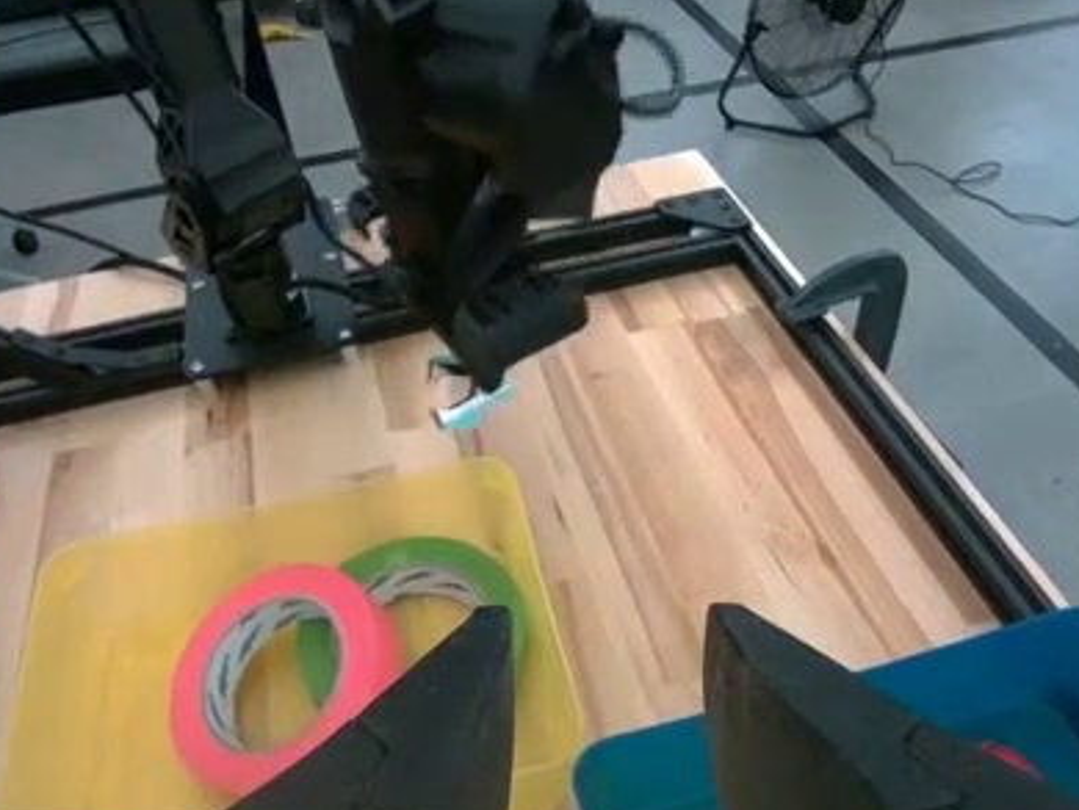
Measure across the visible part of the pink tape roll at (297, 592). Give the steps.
Physical size ≈ 11.6 cm
Edge pixels: (177, 744), (369, 596)
Size in the image = √((369 - 177)² + (744 - 596)²) = 242 px
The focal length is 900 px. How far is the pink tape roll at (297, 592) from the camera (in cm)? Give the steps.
Distance = focal length · physical size / size in the image = 900 · 11.6 / 242 = 43.1 cm
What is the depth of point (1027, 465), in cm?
167.2
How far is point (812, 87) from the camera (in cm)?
264.6
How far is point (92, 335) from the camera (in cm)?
68.9
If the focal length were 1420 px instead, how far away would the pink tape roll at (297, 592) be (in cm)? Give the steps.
Distance = focal length · physical size / size in the image = 1420 · 11.6 / 242 = 68.1 cm
